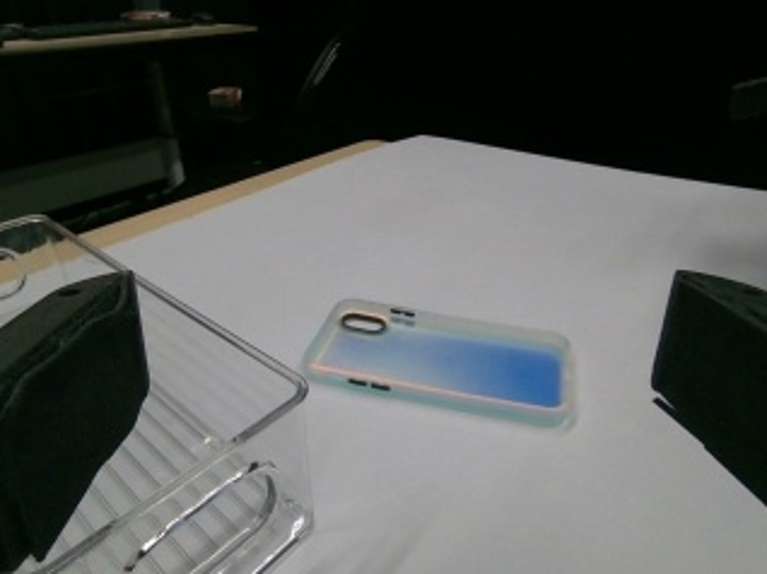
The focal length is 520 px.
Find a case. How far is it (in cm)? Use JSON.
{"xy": [440, 367], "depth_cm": 30.7}
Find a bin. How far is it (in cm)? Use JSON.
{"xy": [254, 362], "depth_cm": 20.9}
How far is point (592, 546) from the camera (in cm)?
20.9
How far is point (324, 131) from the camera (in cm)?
127.8
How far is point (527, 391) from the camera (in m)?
0.285
